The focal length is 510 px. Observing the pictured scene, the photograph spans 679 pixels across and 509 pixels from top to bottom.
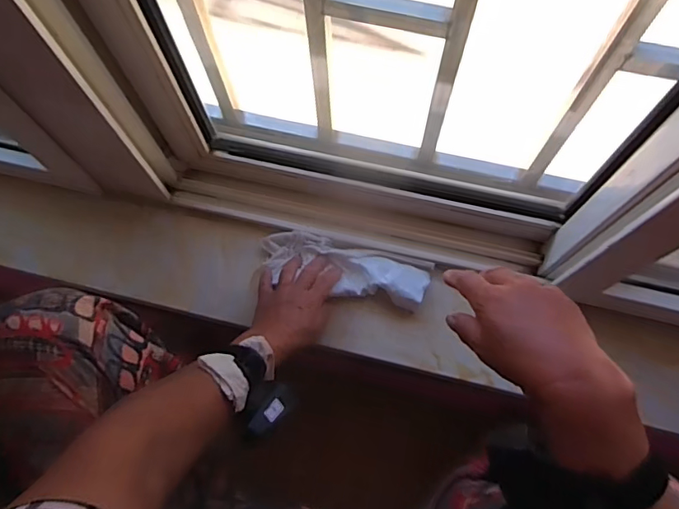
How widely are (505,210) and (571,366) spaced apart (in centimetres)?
40.6

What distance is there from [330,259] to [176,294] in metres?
0.22

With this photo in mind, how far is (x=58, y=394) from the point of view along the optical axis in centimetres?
39.2

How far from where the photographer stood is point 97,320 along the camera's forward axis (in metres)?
0.43

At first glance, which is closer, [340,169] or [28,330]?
[28,330]

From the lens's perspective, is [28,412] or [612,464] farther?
[28,412]

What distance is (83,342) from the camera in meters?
0.41

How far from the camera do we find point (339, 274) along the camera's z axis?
26.85 inches

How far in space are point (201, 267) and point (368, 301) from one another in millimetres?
235

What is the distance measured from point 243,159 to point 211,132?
0.07 metres

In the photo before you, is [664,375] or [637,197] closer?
[637,197]

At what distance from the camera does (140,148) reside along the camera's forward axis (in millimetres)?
636

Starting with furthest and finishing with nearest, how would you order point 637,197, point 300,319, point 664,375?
point 664,375 > point 300,319 > point 637,197

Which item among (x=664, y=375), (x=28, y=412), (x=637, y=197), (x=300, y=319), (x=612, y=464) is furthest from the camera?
(x=664, y=375)

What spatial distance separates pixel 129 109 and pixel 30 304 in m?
0.27

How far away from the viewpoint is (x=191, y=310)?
27.32 inches

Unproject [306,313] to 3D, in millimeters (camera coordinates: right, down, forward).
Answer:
(-39, 70, 611)

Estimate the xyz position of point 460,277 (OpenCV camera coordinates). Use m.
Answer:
(0.100, 0.019, 0.420)

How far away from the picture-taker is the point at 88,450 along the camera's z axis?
1.154 feet

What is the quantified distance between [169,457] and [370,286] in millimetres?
349

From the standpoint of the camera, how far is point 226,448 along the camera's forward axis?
476 mm

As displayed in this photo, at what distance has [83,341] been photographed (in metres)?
0.41

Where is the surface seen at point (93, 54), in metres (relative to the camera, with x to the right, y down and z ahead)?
(-0.245, -0.200, 0.504)
